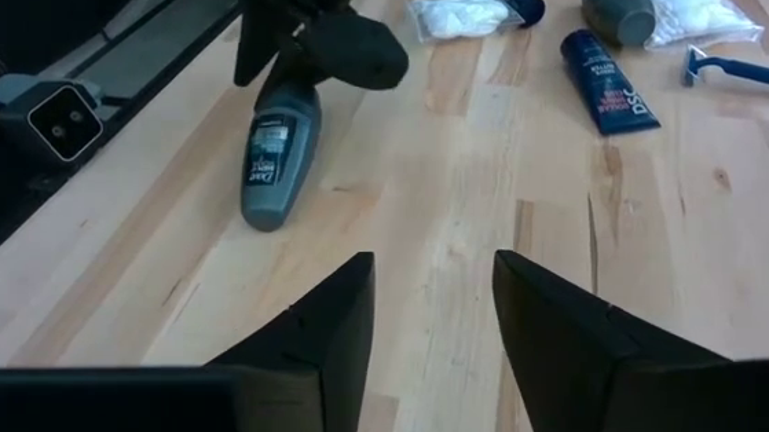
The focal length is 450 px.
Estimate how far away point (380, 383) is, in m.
0.21
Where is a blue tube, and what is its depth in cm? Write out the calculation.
Pixel: (621, 114)
Endpoints: (584, 102), (622, 74)
Span in pixels = sqrt((622 - 584)**2 + (102 - 74)**2) = 47 px
True span ~ 3.7 cm
Depth = focal length * true span / span in pixels = 450 * 3.7 / 47 = 35.4 cm
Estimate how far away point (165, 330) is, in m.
0.24
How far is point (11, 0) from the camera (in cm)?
201.3
